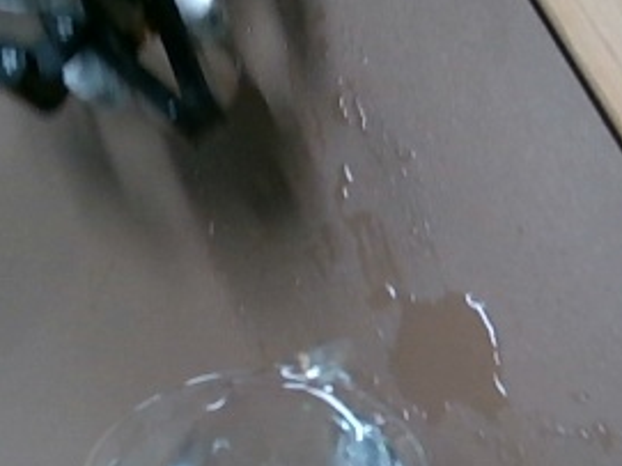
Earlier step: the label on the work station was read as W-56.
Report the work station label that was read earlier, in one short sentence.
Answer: The work station label was read as W-56.
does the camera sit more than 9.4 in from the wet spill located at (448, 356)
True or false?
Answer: True.
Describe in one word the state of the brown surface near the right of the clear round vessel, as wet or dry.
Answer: Wet
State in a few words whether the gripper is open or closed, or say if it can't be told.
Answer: Can't tell from this view
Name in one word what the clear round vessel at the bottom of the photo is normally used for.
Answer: Holding
